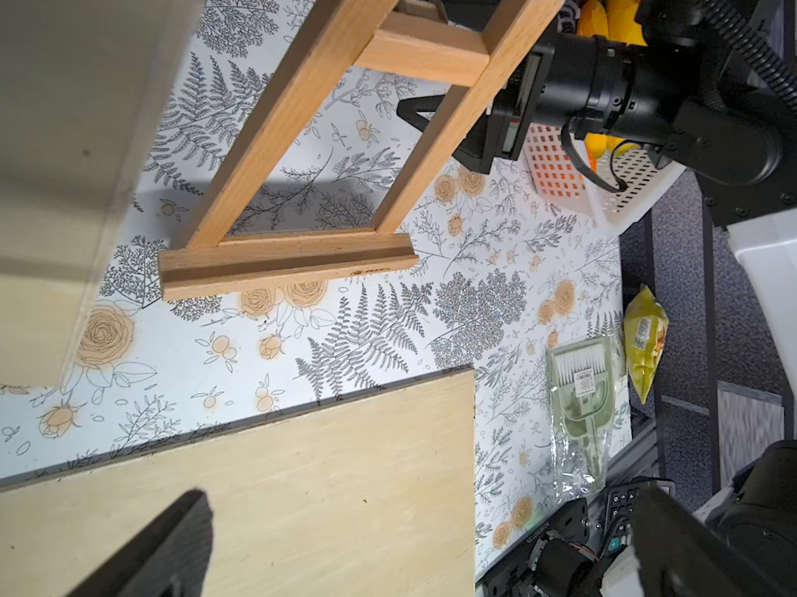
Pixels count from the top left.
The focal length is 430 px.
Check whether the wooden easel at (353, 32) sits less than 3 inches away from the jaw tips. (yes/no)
no
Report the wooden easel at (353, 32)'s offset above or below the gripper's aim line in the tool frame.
up: 3.4 inches
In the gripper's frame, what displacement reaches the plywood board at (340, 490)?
left: 2.8 inches / down: 10.6 inches / forward: 8.1 inches
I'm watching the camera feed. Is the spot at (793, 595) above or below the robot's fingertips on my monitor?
below
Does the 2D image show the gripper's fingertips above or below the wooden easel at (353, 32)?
below
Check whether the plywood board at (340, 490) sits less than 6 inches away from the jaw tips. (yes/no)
no
